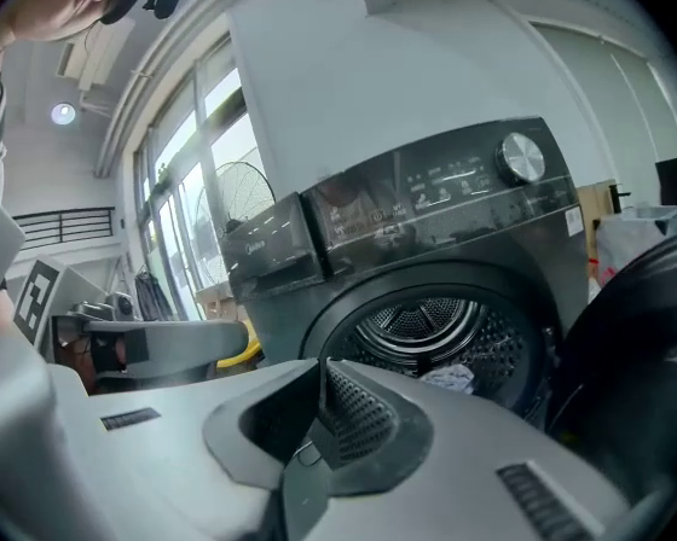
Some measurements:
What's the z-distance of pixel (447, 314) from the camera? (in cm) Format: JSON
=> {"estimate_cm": 68.3}
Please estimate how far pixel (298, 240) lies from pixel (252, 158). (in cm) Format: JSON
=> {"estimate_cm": 175.1}
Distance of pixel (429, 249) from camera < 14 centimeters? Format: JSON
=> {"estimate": false}
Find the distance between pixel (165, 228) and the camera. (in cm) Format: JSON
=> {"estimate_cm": 210.9}
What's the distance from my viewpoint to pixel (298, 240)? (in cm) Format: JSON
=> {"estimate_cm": 25.2}
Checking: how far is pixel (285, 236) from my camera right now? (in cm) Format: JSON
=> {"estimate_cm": 25.8}
